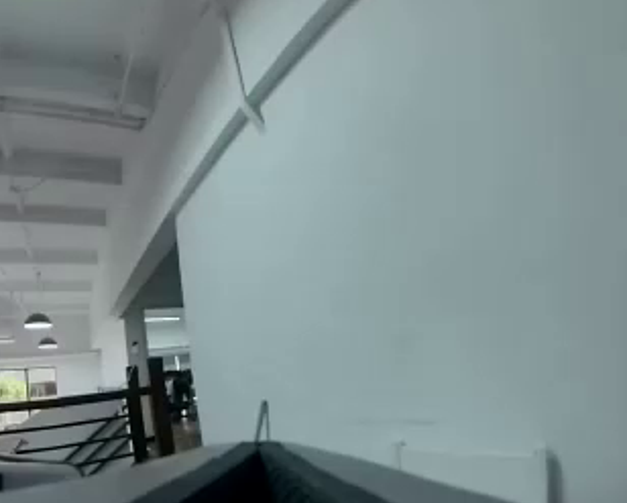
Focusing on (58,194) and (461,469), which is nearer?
(461,469)

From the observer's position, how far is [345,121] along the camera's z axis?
35.16 inches

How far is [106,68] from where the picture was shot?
6.309ft

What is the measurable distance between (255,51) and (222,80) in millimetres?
284

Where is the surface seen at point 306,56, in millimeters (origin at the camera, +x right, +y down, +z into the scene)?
(-8, -706, 1037)

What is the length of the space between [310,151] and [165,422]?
248.9cm

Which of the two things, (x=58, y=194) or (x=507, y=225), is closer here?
(x=507, y=225)

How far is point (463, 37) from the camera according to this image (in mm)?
644

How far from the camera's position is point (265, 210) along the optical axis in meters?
1.14

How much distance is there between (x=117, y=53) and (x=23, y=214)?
265.4 centimetres

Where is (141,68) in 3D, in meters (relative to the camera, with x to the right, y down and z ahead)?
(-1.306, -1.508, 2.061)

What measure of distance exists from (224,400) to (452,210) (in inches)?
47.29

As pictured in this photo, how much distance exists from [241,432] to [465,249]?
1.12 meters

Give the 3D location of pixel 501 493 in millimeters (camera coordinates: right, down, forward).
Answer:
(385, 449, 457)

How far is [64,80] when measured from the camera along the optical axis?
1711 mm

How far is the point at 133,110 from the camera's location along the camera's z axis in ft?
7.26

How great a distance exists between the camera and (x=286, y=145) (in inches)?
42.67

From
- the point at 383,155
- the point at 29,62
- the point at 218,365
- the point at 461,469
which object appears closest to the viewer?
the point at 461,469

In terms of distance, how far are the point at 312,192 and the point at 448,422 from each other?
0.73m

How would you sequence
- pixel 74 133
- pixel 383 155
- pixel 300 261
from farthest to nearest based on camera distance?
pixel 74 133 > pixel 300 261 > pixel 383 155

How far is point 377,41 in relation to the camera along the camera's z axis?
0.82 metres

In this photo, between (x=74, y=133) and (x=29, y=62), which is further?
(x=74, y=133)

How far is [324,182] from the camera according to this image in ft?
3.06
